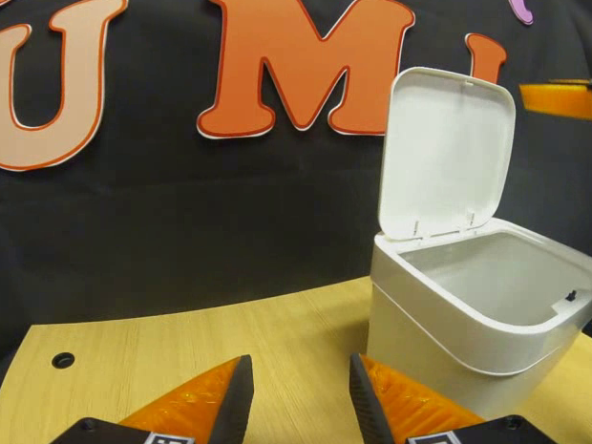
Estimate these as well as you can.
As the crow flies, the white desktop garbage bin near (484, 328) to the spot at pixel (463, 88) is 256 millimetres.
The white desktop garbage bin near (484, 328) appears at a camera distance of 148 millimetres.
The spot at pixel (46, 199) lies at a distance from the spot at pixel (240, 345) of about 426 millimetres.
